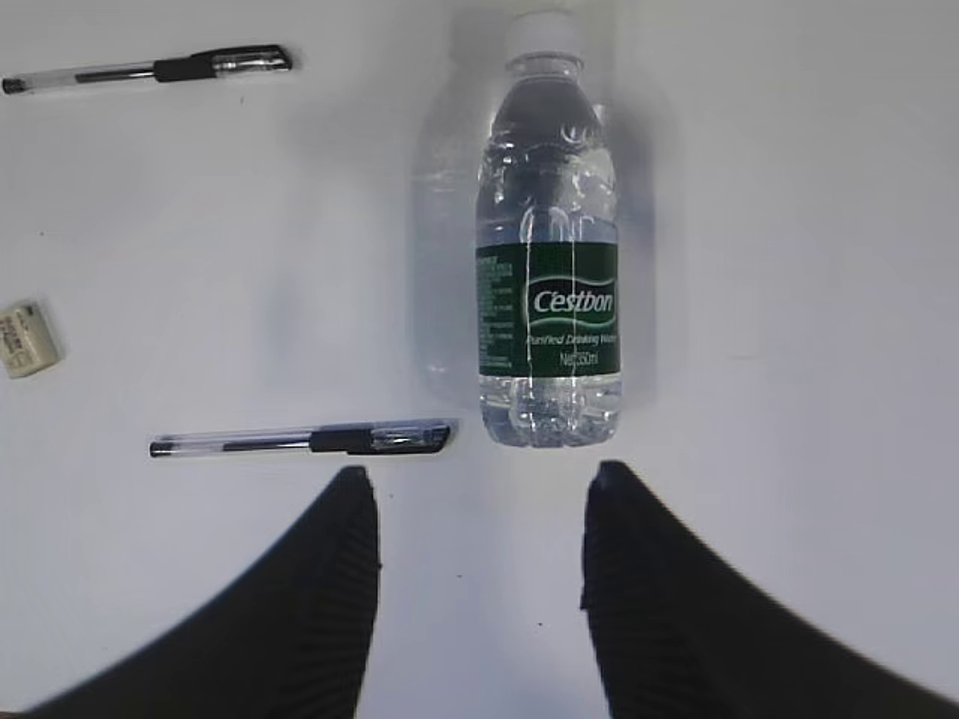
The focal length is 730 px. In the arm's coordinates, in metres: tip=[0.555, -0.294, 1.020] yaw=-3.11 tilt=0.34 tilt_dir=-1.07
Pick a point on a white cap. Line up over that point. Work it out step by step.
White cap: pixel (544, 30)
Going straight down, the gripper lands at: (534, 341)
Error right in the image ≈ 0.002 m
Error up in the image ≈ 0.122 m
Image right, in the arm's axes = (cos(yaw), sin(yaw)) = (cos(-3.11), sin(-3.11)) = (-1.000, -0.032)
Image up, in the arm's axes = (-sin(yaw), cos(yaw)) = (0.032, -1.000)
Move = error right × image right + error up × image up = 0.002 × (-1.000, -0.032) + 0.122 × (0.032, -1.000) = (0.002, -0.122) m
Target = tip + move = (0.555, -0.294) + (0.002, -0.122) = (0.557, -0.416) m
Length of the move = √(0.002² + (-0.122)²) = 0.122 m
Lined up before the move (within 0.02 m)? 0.122 ≥ 0.02, so no
